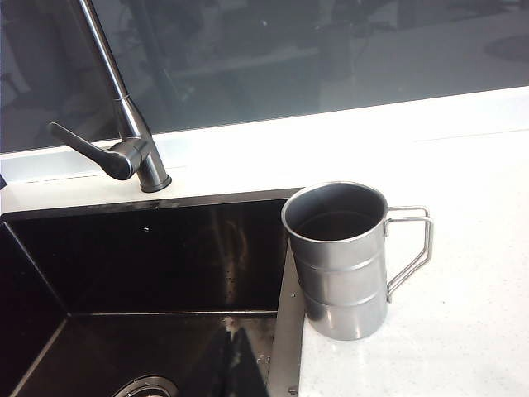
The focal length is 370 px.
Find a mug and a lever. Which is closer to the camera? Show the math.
Mug: pixel (336, 222), depth ~ 31.1 cm
Lever: pixel (120, 161), depth ~ 49.1 cm
Comparison: 31.1 < 49.1
Closer to the camera: mug
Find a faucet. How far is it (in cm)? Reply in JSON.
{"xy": [135, 155], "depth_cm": 51.3}
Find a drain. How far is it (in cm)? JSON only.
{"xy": [151, 385], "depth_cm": 52.5}
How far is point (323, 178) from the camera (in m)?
0.51
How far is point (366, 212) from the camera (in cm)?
28.8
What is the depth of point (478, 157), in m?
0.48
